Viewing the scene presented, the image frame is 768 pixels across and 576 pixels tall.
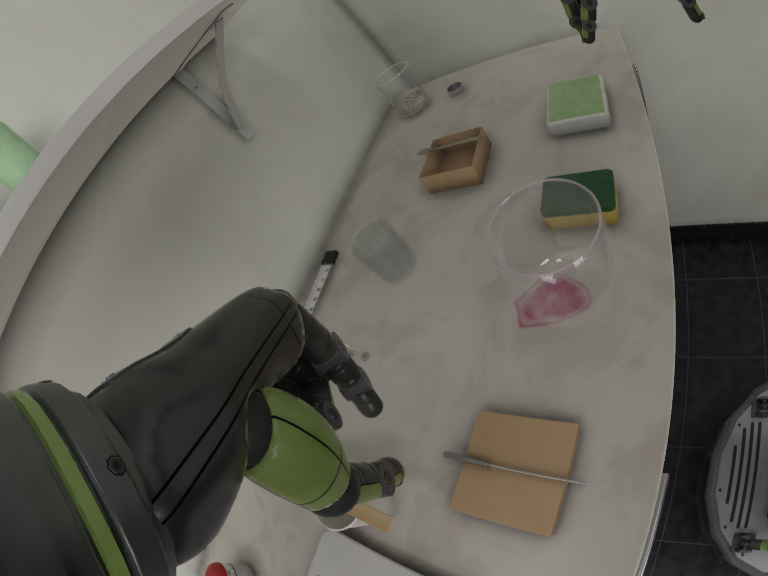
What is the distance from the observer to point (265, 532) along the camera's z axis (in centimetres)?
45.1

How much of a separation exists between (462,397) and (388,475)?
0.873 feet

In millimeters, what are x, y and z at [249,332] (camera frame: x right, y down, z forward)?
(-40, 13, 104)

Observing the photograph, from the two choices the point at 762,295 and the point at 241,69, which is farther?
the point at 762,295

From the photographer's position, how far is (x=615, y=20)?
578 millimetres

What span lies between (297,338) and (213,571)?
20.24 inches

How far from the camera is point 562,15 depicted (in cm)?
63.0

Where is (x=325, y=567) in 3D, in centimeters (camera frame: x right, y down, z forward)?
(-6.9, 33.1, 35.1)

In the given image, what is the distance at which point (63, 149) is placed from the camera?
8.53 inches

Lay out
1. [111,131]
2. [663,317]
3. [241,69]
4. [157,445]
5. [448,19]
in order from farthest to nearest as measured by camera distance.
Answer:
[448,19]
[241,69]
[111,131]
[663,317]
[157,445]

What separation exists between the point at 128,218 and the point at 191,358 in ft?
1.691

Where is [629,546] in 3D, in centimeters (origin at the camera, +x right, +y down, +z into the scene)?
(20.8, 21.9, 21.2)

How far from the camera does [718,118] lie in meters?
0.636

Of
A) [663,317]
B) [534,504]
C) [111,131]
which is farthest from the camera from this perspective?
[111,131]

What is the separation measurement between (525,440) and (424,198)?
0.434 m

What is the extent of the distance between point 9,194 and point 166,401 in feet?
1.796

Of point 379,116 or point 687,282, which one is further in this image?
point 687,282

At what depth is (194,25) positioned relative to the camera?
304 mm

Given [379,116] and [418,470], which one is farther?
[379,116]

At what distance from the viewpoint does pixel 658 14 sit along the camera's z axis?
0.508 meters

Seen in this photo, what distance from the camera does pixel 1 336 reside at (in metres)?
0.305

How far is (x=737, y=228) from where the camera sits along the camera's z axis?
883 millimetres

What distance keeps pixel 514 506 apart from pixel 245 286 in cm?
52.7
